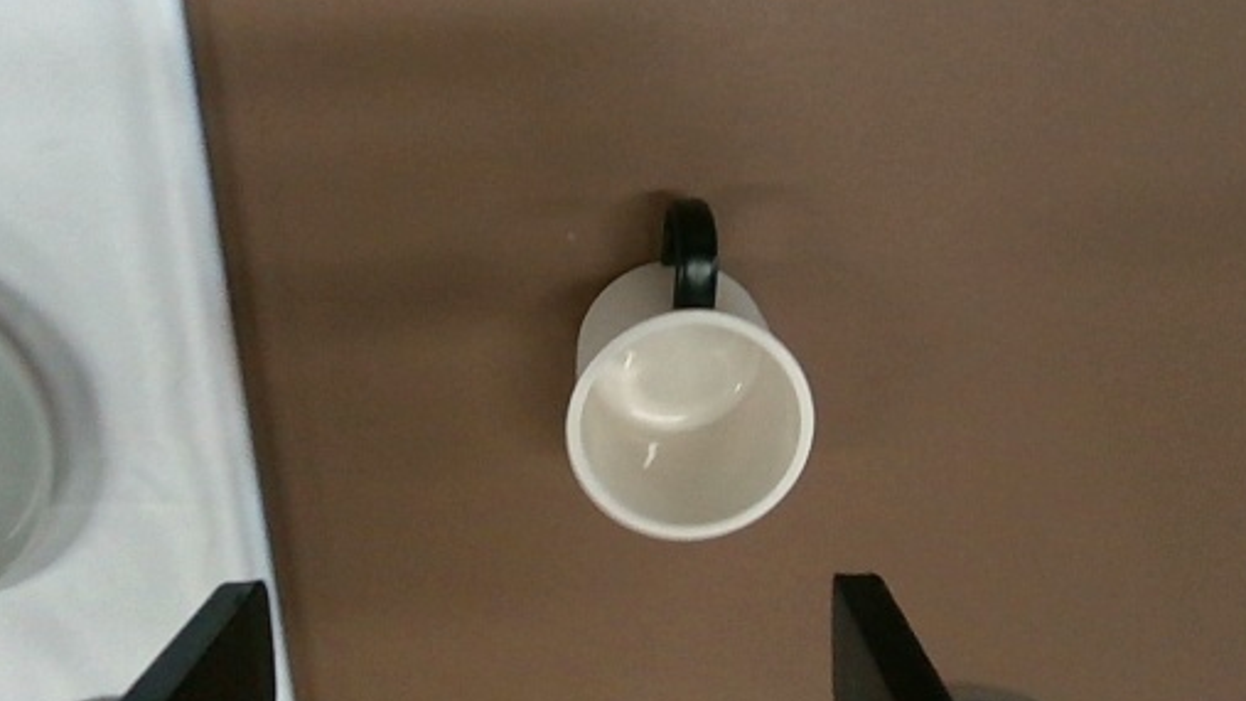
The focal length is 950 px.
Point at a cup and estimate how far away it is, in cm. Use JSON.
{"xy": [689, 416], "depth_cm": 45.2}
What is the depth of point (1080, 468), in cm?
46.4
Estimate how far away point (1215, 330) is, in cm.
44.6
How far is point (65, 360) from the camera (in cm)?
43.9
